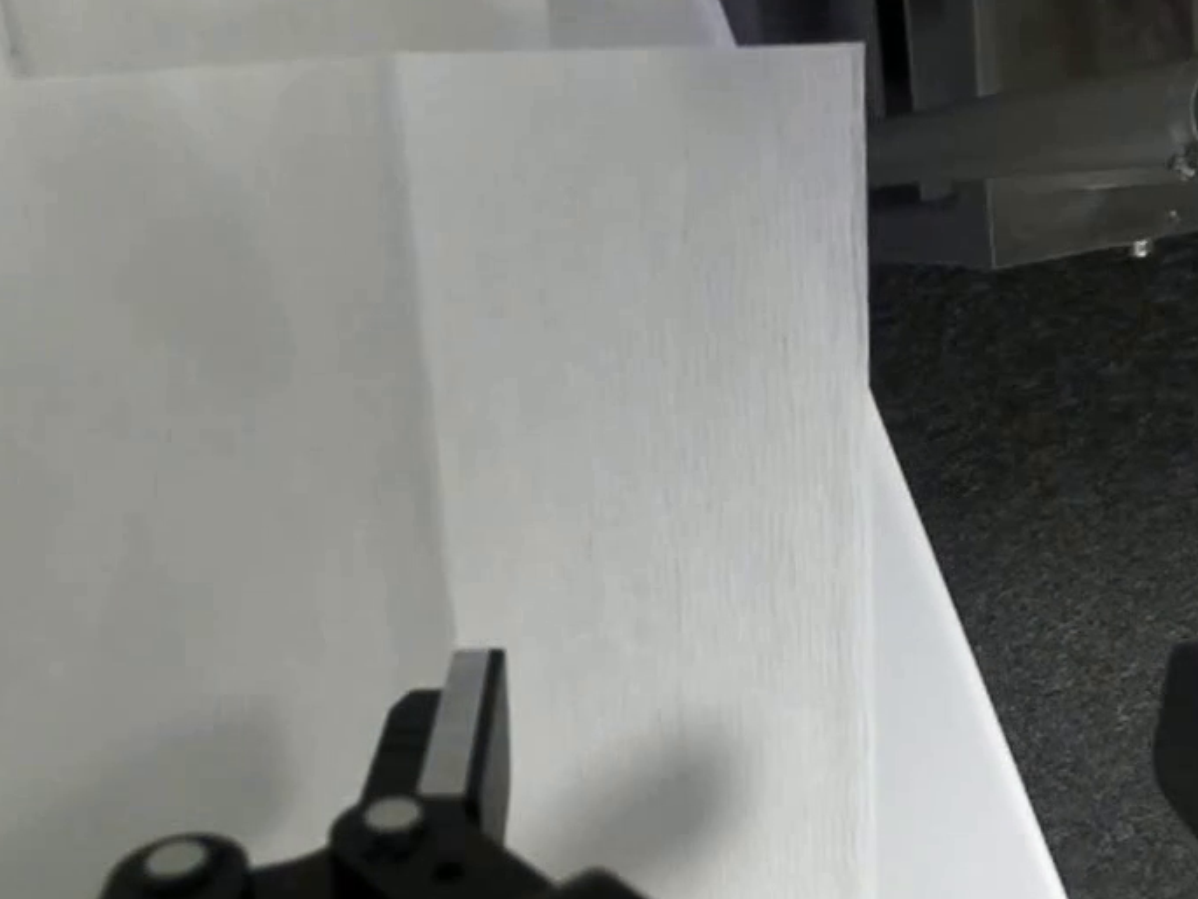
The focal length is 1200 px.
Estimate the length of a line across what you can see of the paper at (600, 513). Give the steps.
Physical span ≈ 7.0 cm
Endpoints: (445, 518), (866, 507)
Span in pixels = √((866 − 445)² + (518 − 507)²) = 421 px
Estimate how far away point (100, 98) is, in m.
0.16
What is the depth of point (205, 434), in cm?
17.4
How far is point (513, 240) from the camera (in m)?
0.17
